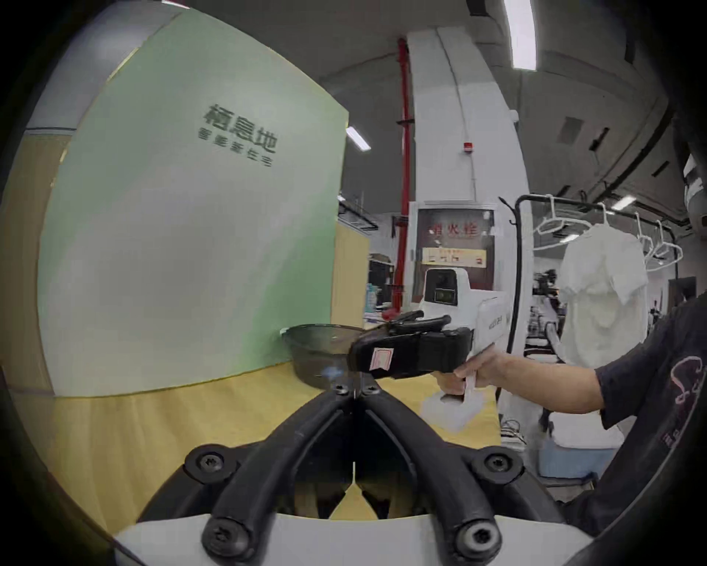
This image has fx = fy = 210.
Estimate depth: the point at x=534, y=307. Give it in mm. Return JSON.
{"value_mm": 3029}
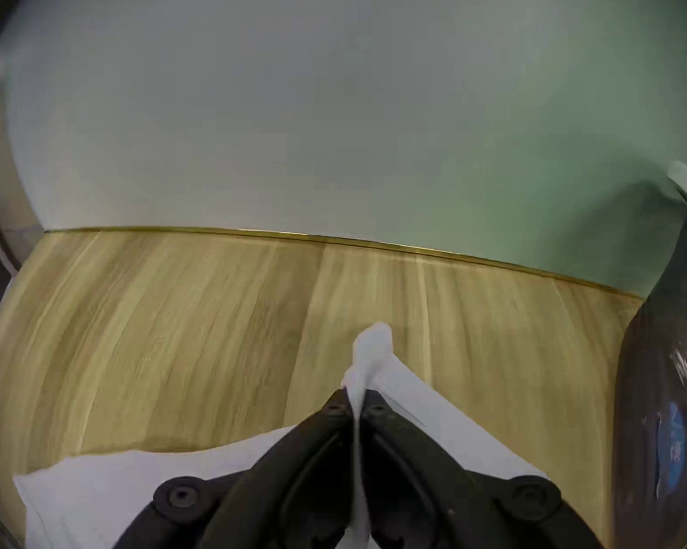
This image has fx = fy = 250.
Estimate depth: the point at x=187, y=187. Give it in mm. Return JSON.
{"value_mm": 178}
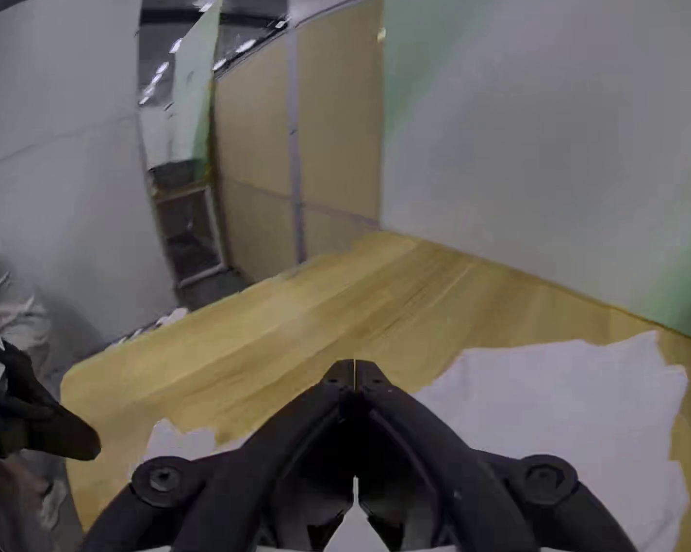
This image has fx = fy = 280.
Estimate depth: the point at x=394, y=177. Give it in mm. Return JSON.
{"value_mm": 626}
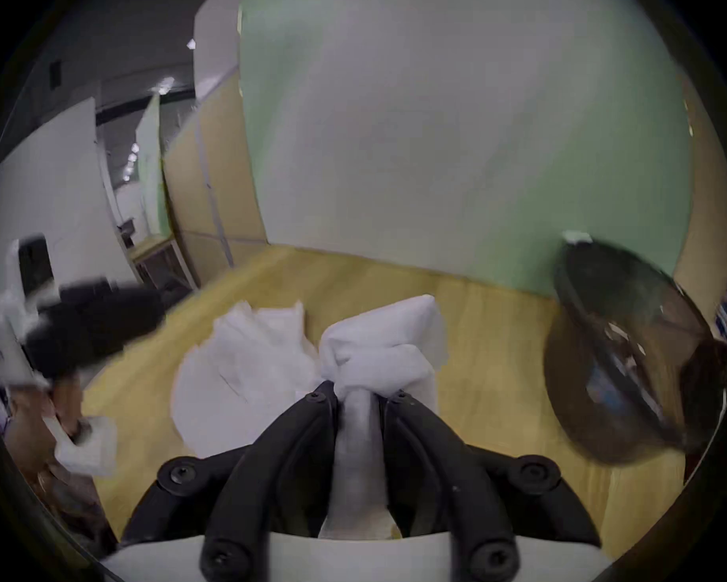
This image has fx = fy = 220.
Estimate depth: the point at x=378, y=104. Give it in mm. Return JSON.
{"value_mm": 326}
